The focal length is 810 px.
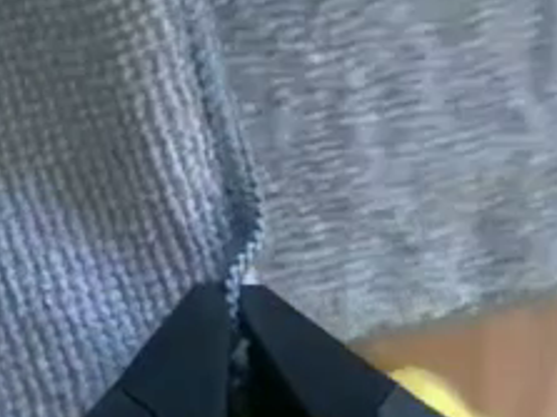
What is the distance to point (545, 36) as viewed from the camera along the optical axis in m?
0.137

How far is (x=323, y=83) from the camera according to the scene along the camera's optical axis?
0.425 feet

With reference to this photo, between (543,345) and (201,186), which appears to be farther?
(543,345)

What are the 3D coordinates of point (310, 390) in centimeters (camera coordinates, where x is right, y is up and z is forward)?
(0.3, -1.7, 7.6)

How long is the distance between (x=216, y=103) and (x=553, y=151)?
0.060m

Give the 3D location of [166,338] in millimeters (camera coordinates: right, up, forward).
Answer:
(-12, -14, 86)

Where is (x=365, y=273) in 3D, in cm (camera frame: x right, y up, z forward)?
(1.4, -1.1, 14.3)

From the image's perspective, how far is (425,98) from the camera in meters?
0.135

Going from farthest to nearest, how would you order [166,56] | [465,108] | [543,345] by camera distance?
[543,345] > [465,108] > [166,56]

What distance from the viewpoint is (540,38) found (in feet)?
0.451

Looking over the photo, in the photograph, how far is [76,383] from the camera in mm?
127

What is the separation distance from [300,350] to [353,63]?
5.9 cm

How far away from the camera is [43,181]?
119 mm

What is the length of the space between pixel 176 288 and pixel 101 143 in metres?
0.026

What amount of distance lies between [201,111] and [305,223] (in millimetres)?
27

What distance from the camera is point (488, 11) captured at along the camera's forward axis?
133 mm

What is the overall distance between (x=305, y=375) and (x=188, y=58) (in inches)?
2.29

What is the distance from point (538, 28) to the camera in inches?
5.38

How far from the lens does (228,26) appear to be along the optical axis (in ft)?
0.399

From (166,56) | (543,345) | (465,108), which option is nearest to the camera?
(166,56)

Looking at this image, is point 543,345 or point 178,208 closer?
point 178,208
